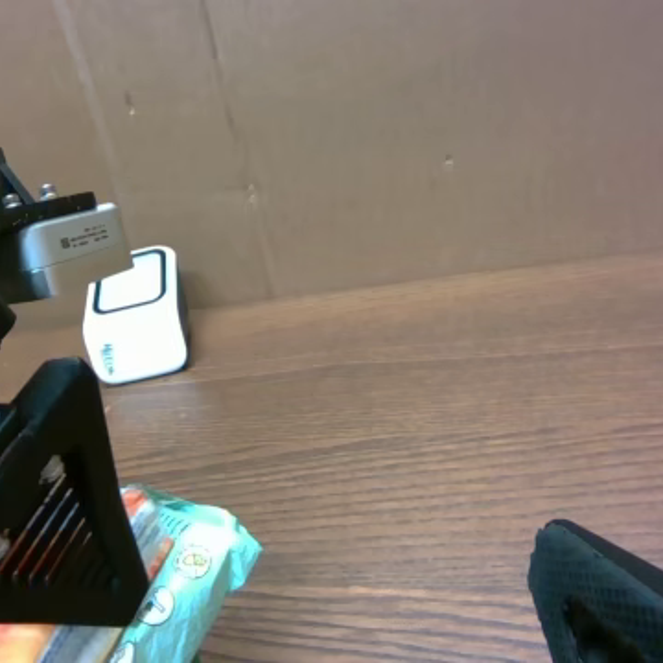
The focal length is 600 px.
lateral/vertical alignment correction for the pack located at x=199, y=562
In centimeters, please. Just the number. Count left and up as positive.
[2, -8]
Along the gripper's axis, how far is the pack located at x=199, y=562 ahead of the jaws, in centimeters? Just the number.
7
